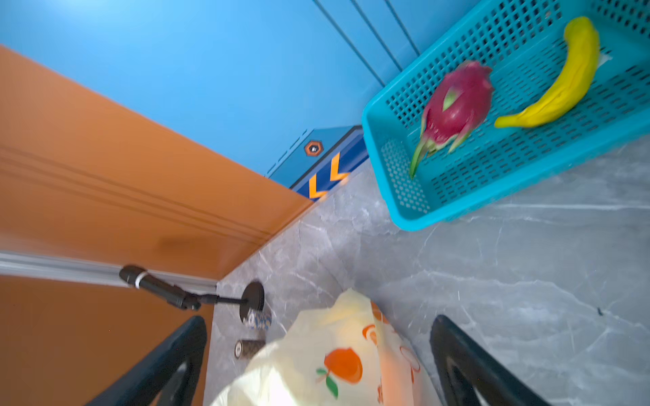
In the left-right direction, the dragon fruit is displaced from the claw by 212 millimeters to the right.
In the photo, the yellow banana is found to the right of the gripper.
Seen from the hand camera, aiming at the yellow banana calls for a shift up.
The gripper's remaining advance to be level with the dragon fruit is 293 millimeters.
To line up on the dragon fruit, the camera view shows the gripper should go up.
